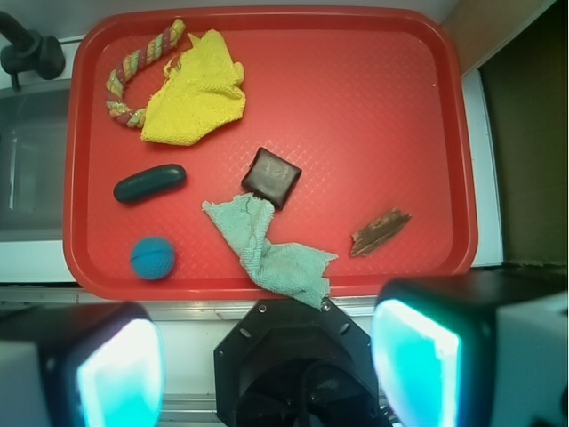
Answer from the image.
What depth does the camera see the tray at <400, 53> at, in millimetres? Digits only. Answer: 308
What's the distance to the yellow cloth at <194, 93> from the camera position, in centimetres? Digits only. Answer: 27.5
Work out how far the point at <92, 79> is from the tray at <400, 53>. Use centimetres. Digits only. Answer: 33.1
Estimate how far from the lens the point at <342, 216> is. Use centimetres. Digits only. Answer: 29.1
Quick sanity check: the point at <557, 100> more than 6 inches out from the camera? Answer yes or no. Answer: Yes
